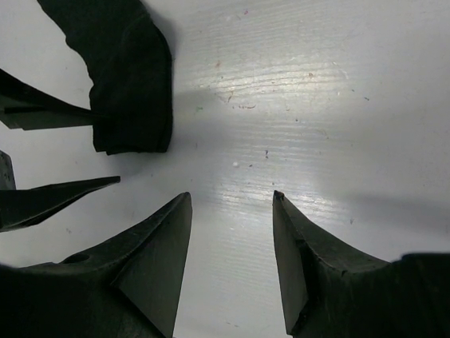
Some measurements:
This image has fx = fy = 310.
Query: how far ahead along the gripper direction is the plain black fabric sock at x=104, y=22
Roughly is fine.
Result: 20cm.
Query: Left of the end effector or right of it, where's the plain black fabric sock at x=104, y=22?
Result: Left.
